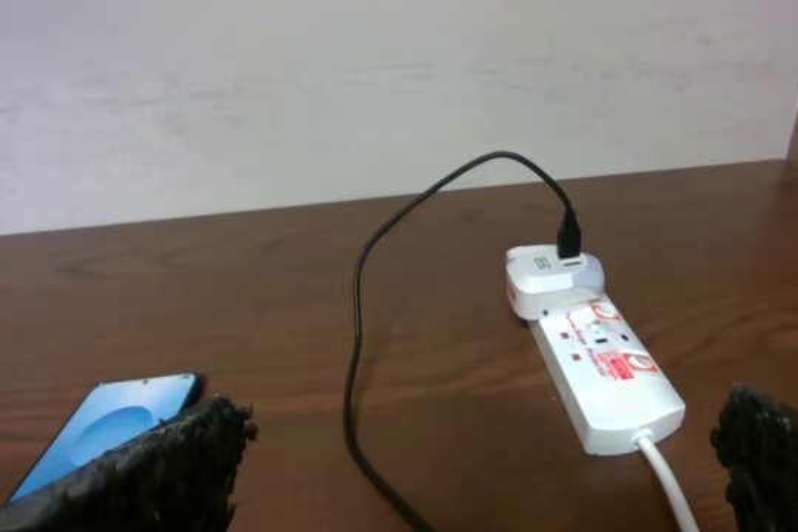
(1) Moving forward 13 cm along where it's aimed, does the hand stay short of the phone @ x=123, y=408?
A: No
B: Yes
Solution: B
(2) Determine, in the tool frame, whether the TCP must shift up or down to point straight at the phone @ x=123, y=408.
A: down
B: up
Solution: A
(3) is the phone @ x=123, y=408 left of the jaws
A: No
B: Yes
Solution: B
